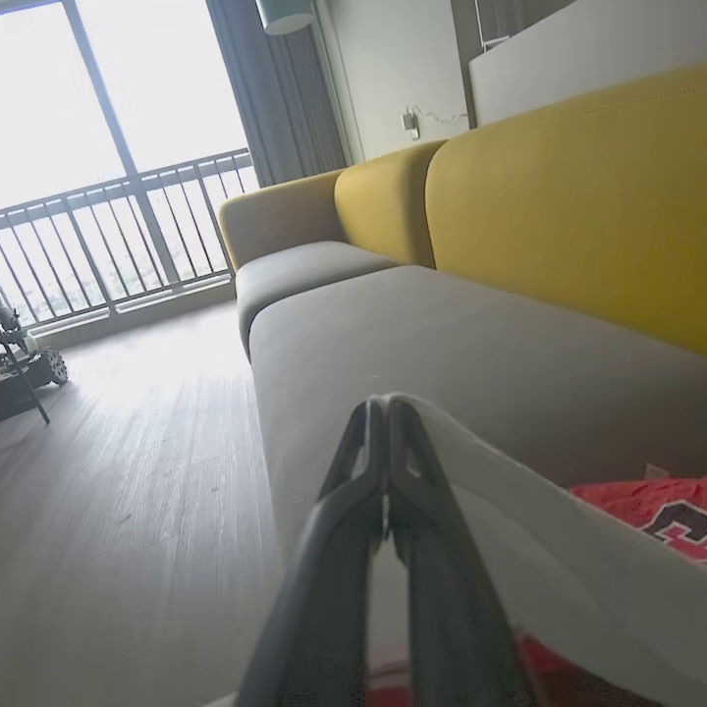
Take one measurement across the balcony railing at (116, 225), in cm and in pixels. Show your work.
True size ≈ 81.6 cm
Endpoints: (105, 181), (135, 297)
Size in pixels = √((135 − 105)² + (297 − 181)²) = 120 px
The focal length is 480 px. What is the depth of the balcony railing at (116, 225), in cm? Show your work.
Distance from the camera = focal length × true size ÷ size in pixels = 480 × 81.6 ÷ 120 = 326.4 cm
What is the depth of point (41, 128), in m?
3.062
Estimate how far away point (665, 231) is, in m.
0.647
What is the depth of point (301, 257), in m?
2.028
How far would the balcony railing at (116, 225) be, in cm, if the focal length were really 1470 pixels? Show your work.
Distance from the camera = focal length × true size ÷ size in pixels = 1470 × 81.6 ÷ 120 = 999.6 cm
